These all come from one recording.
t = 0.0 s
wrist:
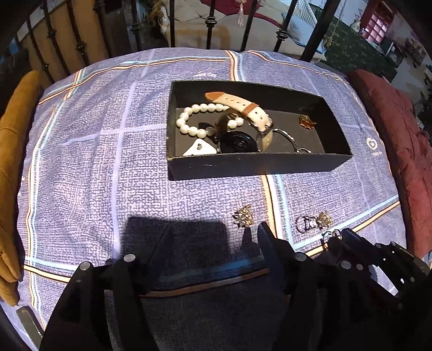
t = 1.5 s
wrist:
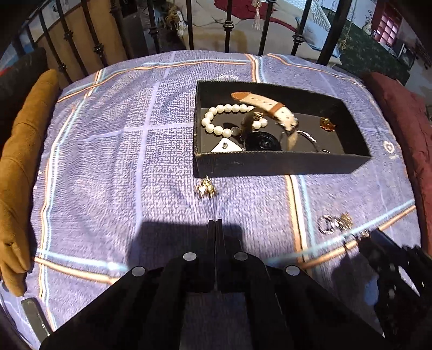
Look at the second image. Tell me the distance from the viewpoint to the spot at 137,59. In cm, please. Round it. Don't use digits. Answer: Twenty-four centimetres
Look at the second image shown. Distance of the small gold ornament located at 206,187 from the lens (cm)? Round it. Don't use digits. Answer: Fifteen centimetres
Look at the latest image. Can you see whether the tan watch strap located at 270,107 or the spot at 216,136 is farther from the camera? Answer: The spot at 216,136
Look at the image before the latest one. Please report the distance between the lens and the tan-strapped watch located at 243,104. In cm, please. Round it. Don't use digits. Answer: Twelve centimetres
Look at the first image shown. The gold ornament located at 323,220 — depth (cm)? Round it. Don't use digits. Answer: Fifteen centimetres
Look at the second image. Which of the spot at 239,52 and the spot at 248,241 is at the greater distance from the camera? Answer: The spot at 239,52
